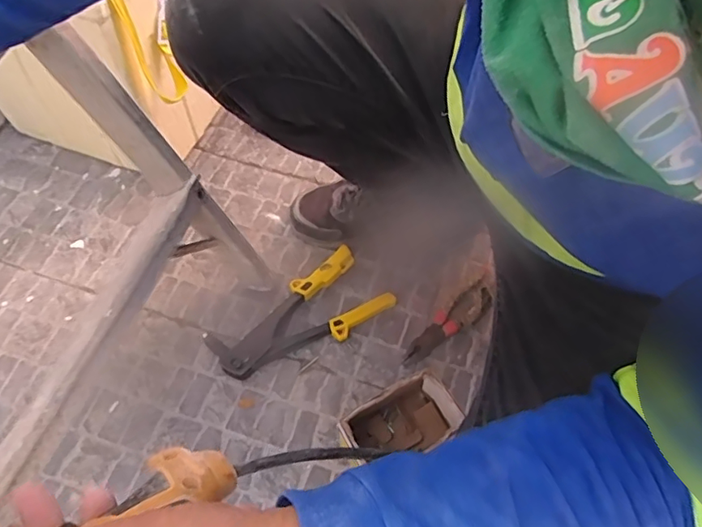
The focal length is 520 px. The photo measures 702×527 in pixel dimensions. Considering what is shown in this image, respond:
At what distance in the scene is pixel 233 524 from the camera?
19.9cm

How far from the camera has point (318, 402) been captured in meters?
0.70

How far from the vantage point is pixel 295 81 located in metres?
0.44

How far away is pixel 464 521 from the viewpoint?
8.77 inches

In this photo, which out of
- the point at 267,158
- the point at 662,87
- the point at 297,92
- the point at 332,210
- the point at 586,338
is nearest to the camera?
the point at 662,87

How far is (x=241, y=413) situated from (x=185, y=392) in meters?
0.09

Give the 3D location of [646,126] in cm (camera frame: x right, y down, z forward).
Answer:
(9.2, -4.2, 16.1)

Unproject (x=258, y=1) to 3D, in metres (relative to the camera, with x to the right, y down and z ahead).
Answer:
(-0.072, -0.204, 0.403)

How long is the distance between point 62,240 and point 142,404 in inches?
12.12

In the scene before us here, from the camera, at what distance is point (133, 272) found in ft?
2.56

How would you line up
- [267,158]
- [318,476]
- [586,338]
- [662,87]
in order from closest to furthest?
[662,87] < [586,338] < [318,476] < [267,158]

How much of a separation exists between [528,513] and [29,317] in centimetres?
74.4

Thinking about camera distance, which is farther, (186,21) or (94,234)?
(94,234)

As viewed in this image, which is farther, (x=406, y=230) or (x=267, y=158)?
(x=267, y=158)

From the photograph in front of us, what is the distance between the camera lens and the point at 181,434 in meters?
0.67

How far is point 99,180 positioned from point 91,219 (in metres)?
0.08

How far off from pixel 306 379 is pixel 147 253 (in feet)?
1.02

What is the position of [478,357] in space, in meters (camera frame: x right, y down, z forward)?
(0.181, 0.134, 0.736)

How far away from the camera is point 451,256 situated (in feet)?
2.72

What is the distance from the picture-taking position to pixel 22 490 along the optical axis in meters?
0.24

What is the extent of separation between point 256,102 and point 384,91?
0.11m

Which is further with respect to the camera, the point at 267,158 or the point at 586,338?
the point at 267,158

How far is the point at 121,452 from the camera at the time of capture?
2.153 ft
